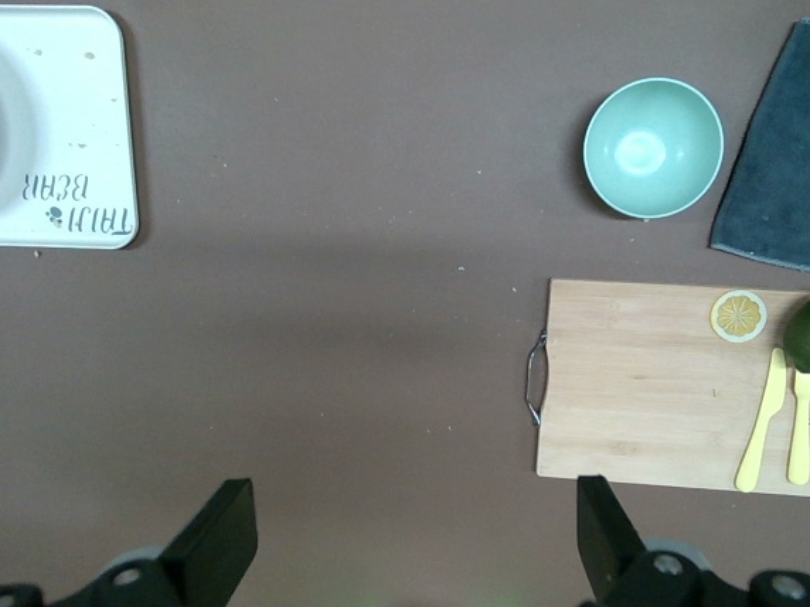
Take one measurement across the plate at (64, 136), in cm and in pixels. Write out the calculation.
Physical span ≈ 26.8 cm
Edges: (67, 6), (67, 246)
Apparent span = 246 − 6 = 240 px
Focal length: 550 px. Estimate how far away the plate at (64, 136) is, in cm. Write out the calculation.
Distance = focal length × physical span / apparent span = 550 × 26.8 / 240 = 61.4 cm
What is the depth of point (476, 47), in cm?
57.2
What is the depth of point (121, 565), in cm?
10.6
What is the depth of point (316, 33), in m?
0.58
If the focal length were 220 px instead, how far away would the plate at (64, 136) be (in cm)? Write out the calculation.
Distance = focal length × physical span / apparent span = 220 × 26.8 / 240 = 24.6 cm
